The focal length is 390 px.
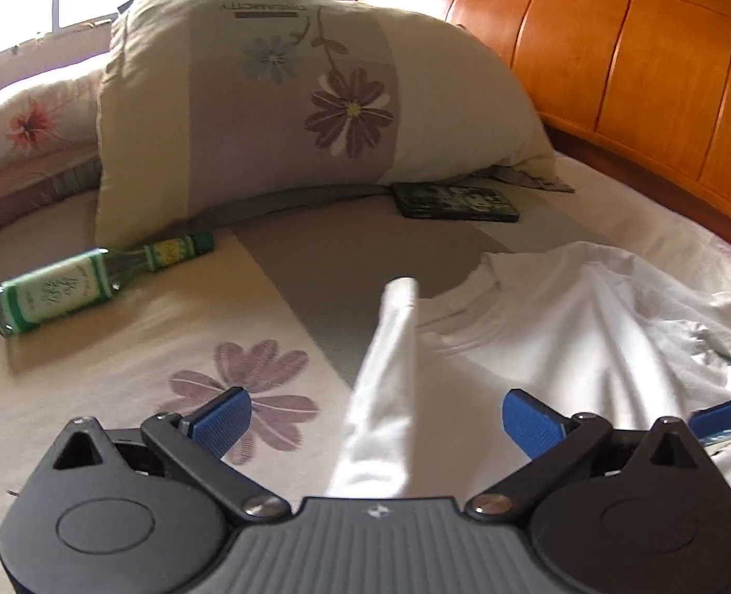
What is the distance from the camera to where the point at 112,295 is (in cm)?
30.6

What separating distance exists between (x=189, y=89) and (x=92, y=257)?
7.46 inches

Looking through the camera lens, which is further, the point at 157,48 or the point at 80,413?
the point at 157,48

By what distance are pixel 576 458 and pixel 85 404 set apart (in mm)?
292

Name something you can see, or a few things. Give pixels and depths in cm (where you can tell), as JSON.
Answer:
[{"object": "large floral pillow", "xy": [304, 99], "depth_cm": 37.3}, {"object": "wooden headboard", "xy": [643, 68], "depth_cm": 54.1}, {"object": "dark flat case", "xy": [455, 201], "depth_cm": 46.7}, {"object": "green glass bottle", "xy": [90, 282]}, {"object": "floral bedsheet", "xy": [137, 355], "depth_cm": 26.0}]

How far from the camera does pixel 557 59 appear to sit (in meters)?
0.700

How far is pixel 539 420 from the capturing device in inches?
4.37

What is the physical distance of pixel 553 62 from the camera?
71.1 cm

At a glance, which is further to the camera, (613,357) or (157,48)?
(157,48)

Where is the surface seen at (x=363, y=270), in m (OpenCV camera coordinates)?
(-0.002, -0.024, 0.354)

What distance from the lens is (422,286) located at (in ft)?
1.119

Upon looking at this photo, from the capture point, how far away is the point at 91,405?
0.218m

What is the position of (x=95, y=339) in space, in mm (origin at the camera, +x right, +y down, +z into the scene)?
(-225, 35, 266)

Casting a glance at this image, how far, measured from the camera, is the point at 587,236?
44.9cm

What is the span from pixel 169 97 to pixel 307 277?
23.7cm

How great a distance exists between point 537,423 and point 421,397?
0.460 feet

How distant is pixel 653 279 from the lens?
13.32 inches

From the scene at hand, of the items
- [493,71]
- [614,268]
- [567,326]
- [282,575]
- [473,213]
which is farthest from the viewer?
[493,71]
